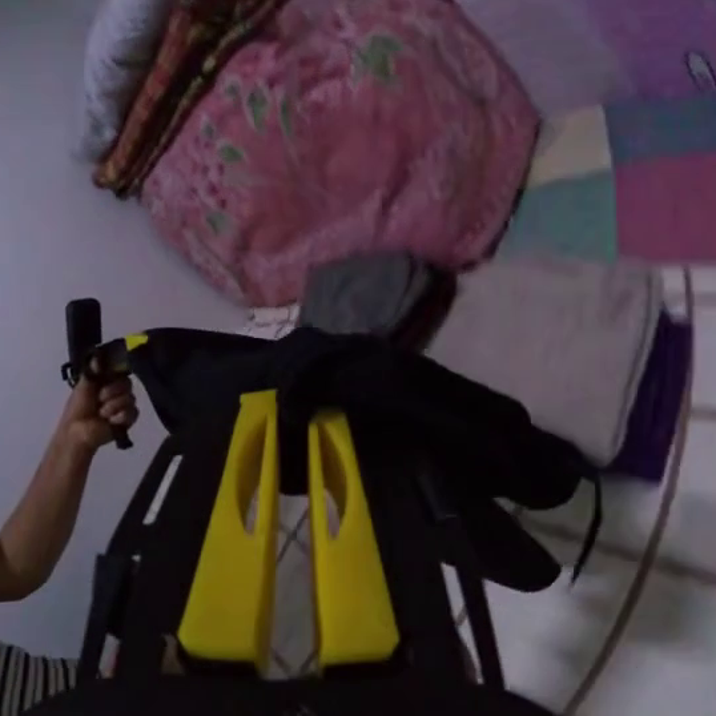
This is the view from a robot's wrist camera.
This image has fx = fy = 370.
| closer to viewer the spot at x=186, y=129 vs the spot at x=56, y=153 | the spot at x=186, y=129 |
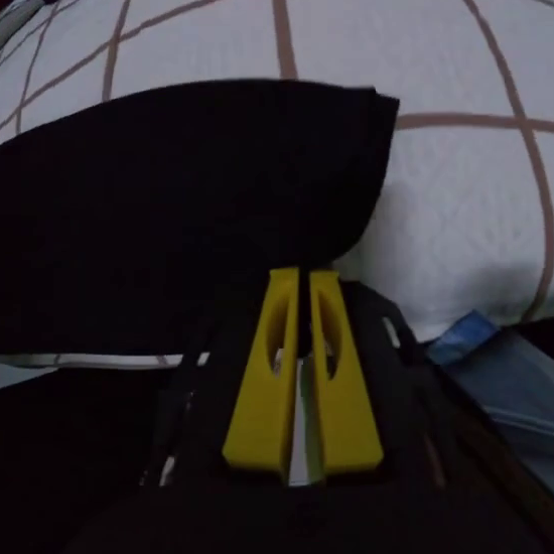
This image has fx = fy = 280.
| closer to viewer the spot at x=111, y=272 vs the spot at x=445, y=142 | the spot at x=445, y=142 |
